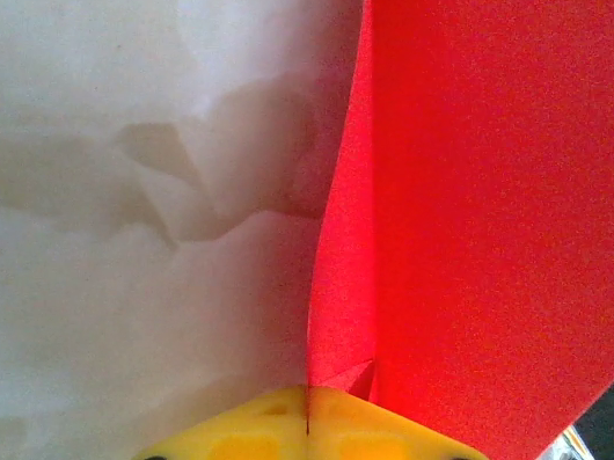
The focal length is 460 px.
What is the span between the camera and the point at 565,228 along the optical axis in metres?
0.091

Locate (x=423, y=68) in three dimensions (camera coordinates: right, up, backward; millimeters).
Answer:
(24, 34, -97)

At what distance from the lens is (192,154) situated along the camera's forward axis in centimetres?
7.5

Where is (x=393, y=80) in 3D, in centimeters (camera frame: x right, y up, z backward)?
(1.9, 3.2, -10.0)

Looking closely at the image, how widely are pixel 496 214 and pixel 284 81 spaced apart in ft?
0.171

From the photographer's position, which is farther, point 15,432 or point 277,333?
point 277,333

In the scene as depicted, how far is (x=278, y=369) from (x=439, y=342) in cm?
4.0

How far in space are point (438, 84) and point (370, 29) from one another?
1.9 cm

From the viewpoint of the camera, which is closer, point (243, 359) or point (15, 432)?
point (15, 432)

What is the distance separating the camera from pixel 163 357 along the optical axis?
0.262ft

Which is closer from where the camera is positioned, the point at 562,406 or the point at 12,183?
the point at 12,183

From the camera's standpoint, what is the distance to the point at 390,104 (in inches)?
4.02

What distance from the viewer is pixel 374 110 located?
0.104 meters

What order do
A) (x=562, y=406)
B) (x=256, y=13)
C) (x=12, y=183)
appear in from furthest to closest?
(x=562, y=406) → (x=256, y=13) → (x=12, y=183)

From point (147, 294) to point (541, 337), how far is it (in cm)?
8.2

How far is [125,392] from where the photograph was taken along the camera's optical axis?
0.249 ft

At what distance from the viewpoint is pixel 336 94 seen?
0.095m

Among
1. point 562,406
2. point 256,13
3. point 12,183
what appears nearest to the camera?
point 12,183

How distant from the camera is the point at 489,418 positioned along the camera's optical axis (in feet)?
0.350

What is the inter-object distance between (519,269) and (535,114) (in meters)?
0.032

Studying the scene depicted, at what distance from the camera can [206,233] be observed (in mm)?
80

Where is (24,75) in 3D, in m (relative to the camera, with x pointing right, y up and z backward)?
(-0.035, 0.019, -0.056)

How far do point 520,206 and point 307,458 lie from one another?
0.215 feet
